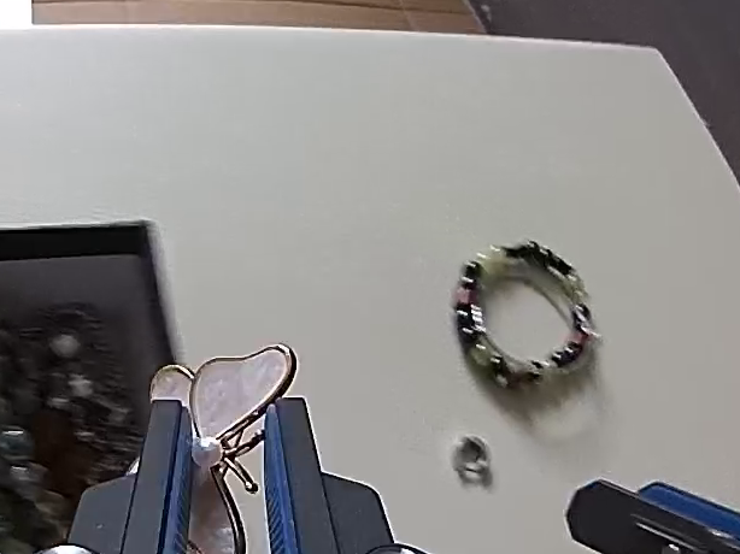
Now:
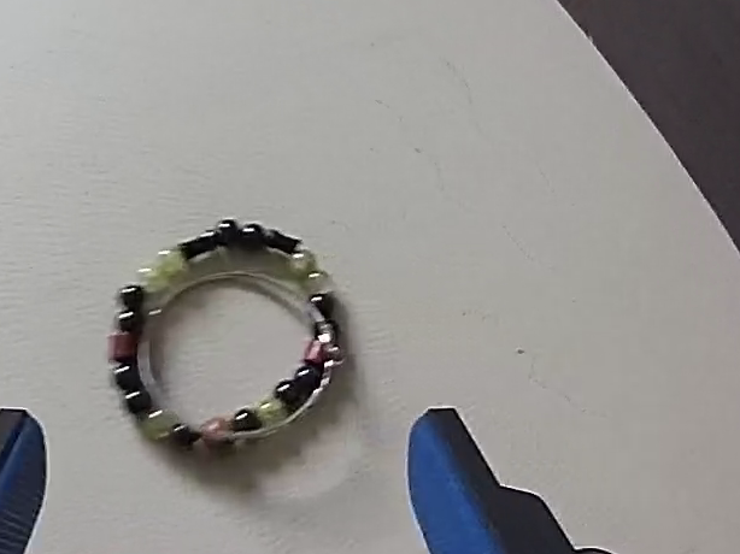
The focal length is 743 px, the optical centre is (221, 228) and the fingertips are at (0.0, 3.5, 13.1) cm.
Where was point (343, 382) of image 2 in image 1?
[588, 366]
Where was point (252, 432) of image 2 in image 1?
[545, 371]
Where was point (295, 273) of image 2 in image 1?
[567, 289]
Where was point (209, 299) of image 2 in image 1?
[512, 288]
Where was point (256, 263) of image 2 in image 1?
[542, 275]
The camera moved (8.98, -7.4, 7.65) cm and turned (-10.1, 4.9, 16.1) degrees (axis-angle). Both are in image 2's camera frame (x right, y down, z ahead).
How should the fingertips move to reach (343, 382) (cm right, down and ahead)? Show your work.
Match in image 1: (588, 366)
Lens distortion: large, but it mostly cancels out here
Without the rotation = (588, 366) rotated by (10.1, -4.9, -16.1) degrees = (516, 139)
Parallax in y = 139 - 382 = -243 px
Pixels from centre = 139 - 228 = -89 px
Depth = (focal length · move down - pixels from centre · move ahead) / parallax = (743 · (-7.4) - (-89) · 7.65) / (-243) = (-5498.2 - (-680.85)) / (-243) = -4817.35 / (-243) = 19.8 cm
Right of the camera = (x - centre x) · depth / focal length = (343 - 221) · 19.8 / 743 = 3.3 cm
Down from the camera = (y - centre y) · depth / focal length = (382 - 228) · 19.8 / 743 = 4.1 cm
From the fingertips = (right, down, depth) - fingertips = (3.3, 4.1, 19.8) - (0.0, 3.5, 13.1) = (3.3, 0.6, 6.7) cm
Is that point where the fingertips would close? no
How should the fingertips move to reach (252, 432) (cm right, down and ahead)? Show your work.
Match in image 1: (545, 371)
Lens distortion: large, but it mostly cancels out here
Without the rotation = (545, 371) rotated by (10.1, -4.9, -16.1) degrees = (478, 155)
Parallax in y = 155 - 432 = -277 px
Pixels from centre = 155 - 228 = -73 px
Depth = (focal length · move down - pixels from centre · move ahead) / parallax = (743 · (-7.4) - (-73) · 7.65) / (-277) = (-5498.2 - (-558.45)) / (-277) = -4939.75 / (-277) = 17.8 cm
Right of the camera = (x - centre x) · depth / focal length = (252 - 221) · 17.8 / 743 = 0.7 cm
Down from the camera = (y - centre y) · depth / focal length = (432 - 228) · 17.8 / 743 = 4.9 cm
From the fingertips = (right, down, depth) - fingertips = (0.7, 4.9, 17.8) - (0.0, 3.5, 13.1) = (0.7, 1.4, 4.7) cm
Is that point where the fingertips would close? no
